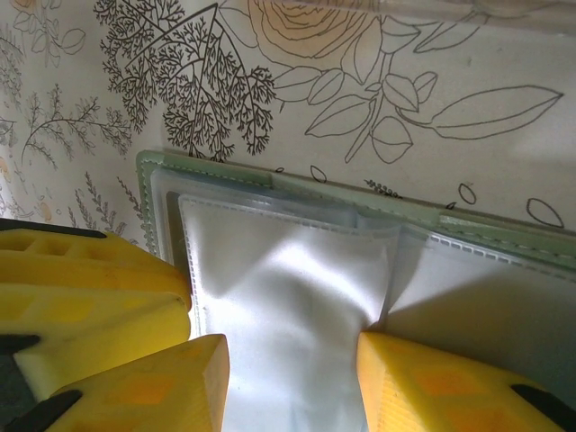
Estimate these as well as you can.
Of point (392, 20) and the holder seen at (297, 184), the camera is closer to point (392, 20).
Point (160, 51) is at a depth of 0.109 m.
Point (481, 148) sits 0.066 m from the camera.
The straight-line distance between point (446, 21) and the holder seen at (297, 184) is 0.049 m.
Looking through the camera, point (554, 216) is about 0.062 m away.
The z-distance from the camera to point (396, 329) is 0.086 m.
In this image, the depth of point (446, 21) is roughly 0.063 m.
